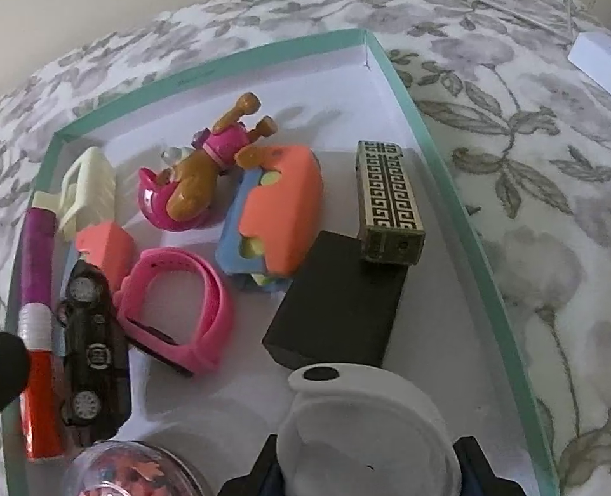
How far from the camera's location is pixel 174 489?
0.12 meters

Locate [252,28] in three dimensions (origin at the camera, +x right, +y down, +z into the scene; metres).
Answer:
(-0.054, -0.202, 0.314)

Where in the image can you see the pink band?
[176,313]

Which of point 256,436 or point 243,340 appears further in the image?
point 243,340

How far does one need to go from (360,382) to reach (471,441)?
3.8cm

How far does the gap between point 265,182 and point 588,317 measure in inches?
6.47

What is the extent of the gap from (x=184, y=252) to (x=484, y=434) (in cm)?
15.1

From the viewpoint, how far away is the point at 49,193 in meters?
0.23

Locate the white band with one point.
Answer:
(366,465)

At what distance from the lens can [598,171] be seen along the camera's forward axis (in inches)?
7.41

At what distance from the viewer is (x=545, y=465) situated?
97 millimetres

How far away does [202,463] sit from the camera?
0.14 meters

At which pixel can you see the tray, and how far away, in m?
(512,376), 0.119 m

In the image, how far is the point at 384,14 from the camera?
299 mm

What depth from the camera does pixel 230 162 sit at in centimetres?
18.7

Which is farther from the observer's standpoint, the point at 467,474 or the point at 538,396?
the point at 538,396

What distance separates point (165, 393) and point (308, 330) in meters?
0.08

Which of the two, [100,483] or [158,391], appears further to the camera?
[158,391]

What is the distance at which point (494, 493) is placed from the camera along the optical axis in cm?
7.1

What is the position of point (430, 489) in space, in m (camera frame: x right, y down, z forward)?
(0.031, 0.060, 0.081)
